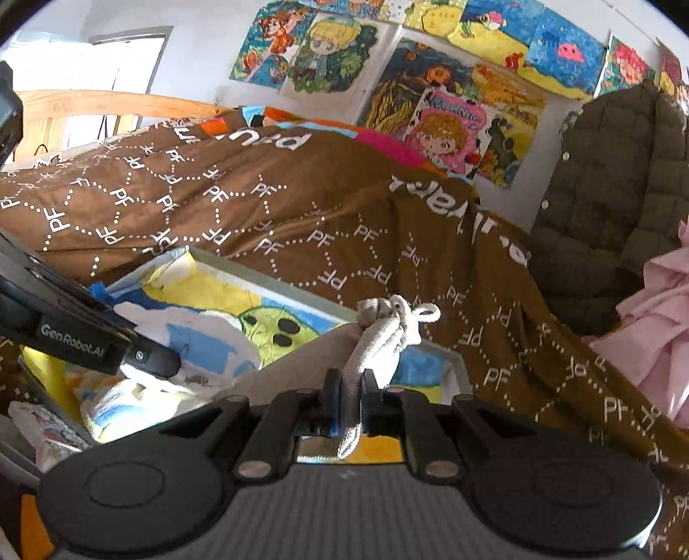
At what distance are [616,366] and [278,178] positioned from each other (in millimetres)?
552

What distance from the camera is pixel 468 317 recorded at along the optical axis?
0.41m

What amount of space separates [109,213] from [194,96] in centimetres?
103.1

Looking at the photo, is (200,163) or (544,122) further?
(544,122)

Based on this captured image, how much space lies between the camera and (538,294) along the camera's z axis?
405 millimetres

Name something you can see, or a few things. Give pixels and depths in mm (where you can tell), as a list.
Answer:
- cloth (190,340)
- box (267,280): 351 mm
- wooden bed rail (108,104): 419 mm
- grey drawstring pouch (379,332)

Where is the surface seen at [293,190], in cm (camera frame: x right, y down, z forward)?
(-8.6, -17.1, 47.5)

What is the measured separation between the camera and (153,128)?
1.746ft

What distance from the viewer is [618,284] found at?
0.41 meters

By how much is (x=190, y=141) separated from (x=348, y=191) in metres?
0.41

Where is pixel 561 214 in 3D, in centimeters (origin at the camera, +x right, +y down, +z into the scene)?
(47.0, -18.7, 57.3)

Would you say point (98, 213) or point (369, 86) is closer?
point (98, 213)

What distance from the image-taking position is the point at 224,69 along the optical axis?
0.93m

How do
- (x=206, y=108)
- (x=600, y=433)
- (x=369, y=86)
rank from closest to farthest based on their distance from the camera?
(x=600, y=433) → (x=206, y=108) → (x=369, y=86)

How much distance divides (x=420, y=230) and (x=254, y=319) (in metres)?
0.29

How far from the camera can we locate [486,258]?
44.9 centimetres

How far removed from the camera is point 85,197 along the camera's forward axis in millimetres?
279

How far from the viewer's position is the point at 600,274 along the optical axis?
1.464 ft
